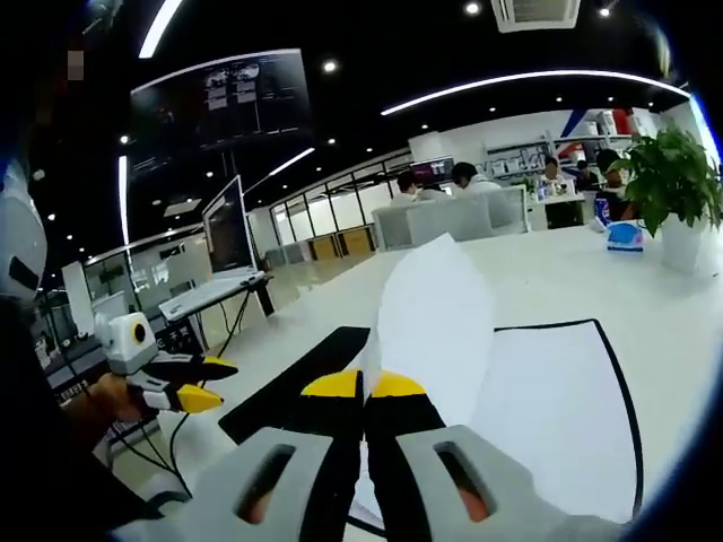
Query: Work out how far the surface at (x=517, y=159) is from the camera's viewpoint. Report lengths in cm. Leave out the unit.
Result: 359
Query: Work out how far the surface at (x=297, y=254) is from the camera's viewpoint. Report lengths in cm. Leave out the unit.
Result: 539
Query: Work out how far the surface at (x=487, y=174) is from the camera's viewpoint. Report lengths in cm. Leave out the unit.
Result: 399
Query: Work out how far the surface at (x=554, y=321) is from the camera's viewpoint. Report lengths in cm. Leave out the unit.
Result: 27
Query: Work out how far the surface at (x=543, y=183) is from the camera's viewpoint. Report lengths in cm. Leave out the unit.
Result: 237
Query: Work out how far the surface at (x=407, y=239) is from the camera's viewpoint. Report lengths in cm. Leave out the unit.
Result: 133
